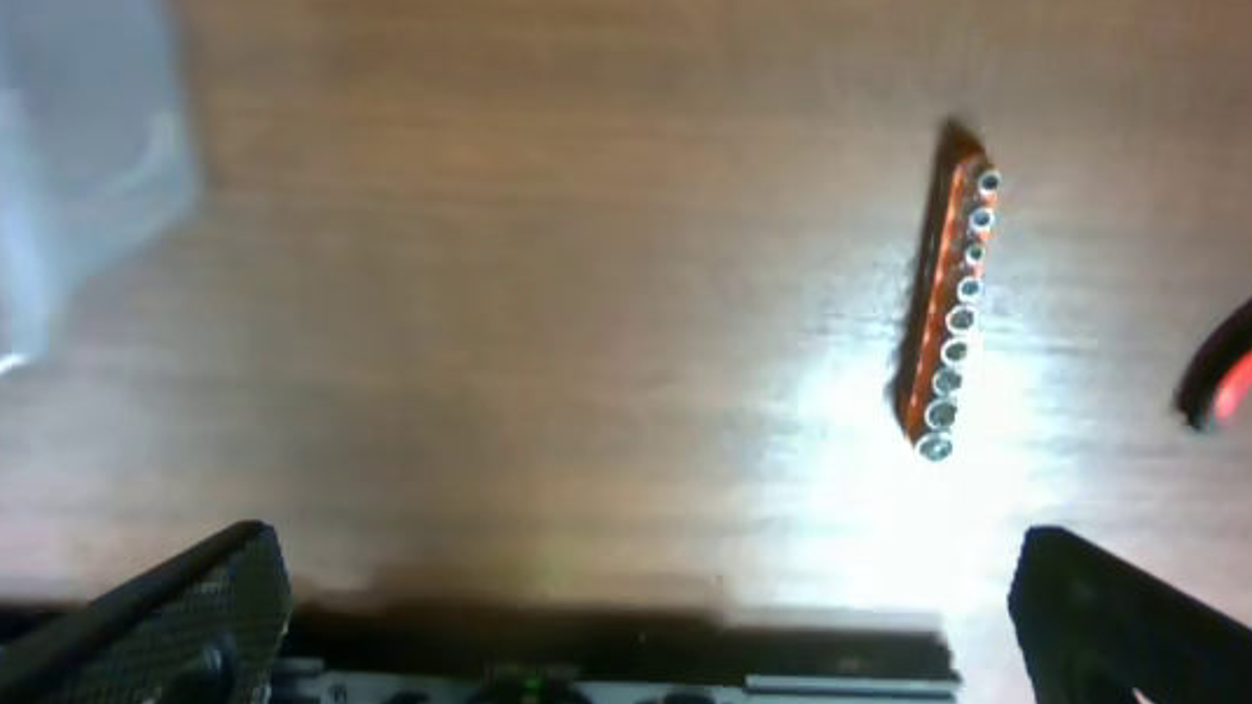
<question>Give me the width of the socket rail seen at (948, 300), please. I need it in inches. A rough figure will do.</question>
<answer>Close to 1 inch.</answer>
<question>How long is the socket rail seen at (948, 300), as best you can tell, in inches? A rough figure will do.</question>
<answer>About 5 inches, I think.</answer>
